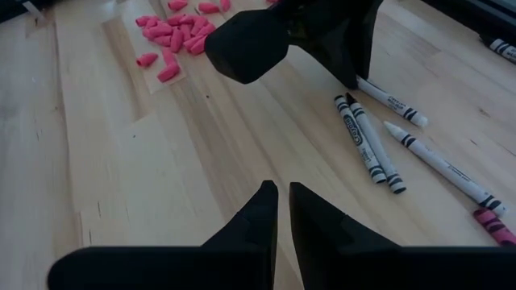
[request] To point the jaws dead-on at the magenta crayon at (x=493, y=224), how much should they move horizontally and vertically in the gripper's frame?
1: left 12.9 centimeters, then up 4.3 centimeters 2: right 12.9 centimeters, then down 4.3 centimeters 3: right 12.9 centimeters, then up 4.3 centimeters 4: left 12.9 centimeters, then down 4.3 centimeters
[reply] 2
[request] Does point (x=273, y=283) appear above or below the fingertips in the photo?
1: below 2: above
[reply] 1
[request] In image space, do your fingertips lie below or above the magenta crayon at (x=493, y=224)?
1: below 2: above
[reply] 2
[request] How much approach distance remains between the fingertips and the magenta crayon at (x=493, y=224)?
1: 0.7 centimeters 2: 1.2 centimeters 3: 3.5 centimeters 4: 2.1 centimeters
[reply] 3
